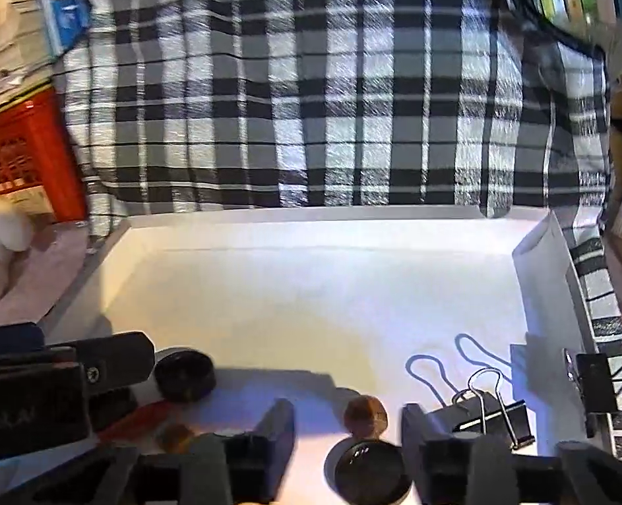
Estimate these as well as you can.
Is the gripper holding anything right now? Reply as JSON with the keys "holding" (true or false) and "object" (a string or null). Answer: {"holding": false, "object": null}
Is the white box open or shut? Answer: Open at the top
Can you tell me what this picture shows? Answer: A gripper's dark fingers reach over an open white box holding round black objects, small brown items and a binder clip, with a black, grey and white plaid cloth behind it.
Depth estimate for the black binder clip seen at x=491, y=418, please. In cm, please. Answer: 19.4
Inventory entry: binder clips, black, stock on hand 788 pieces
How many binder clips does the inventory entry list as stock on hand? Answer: The inventory entry lists 788 pieces in stock.
